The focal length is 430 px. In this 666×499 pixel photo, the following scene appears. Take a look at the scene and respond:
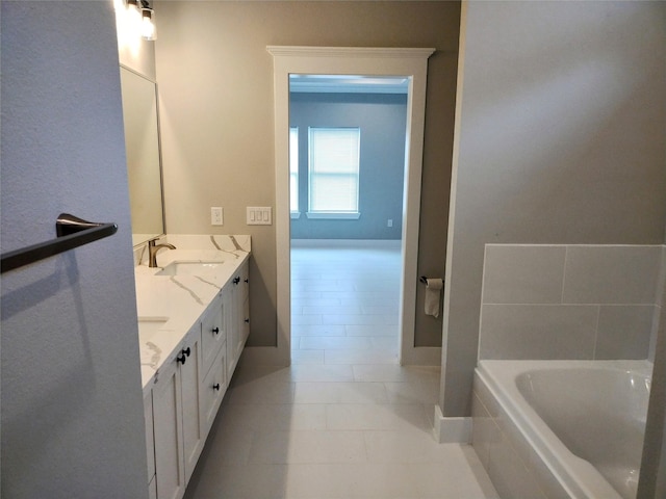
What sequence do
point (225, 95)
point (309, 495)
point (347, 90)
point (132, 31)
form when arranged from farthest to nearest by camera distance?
point (347, 90) → point (225, 95) → point (132, 31) → point (309, 495)

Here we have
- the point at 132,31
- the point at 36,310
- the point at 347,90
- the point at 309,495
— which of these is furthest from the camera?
the point at 347,90

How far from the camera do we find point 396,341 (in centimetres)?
351

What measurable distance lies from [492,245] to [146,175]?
6.46 ft

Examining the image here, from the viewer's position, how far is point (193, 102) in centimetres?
274

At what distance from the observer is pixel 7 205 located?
528 mm

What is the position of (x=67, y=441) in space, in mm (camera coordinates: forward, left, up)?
(645, 399, -288)

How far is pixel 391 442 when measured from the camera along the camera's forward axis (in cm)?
223

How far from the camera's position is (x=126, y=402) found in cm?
86

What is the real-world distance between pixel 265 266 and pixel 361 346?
1059mm

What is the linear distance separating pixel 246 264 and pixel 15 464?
235 centimetres

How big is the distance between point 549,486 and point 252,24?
9.19ft

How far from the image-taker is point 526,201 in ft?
6.54

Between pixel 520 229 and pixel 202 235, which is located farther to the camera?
pixel 202 235

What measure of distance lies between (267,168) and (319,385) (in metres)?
1.46

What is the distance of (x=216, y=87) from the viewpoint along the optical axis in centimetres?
273

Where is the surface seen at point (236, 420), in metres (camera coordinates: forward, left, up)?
(2.39, 0.54, -0.95)

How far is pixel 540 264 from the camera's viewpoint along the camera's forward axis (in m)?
2.04

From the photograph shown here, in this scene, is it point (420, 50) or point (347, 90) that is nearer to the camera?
point (420, 50)

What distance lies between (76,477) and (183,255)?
7.18 feet

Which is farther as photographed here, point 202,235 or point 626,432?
point 202,235

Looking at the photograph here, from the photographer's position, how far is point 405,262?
2.98 meters

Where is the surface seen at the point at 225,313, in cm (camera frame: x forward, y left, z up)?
(224, 56, -33)
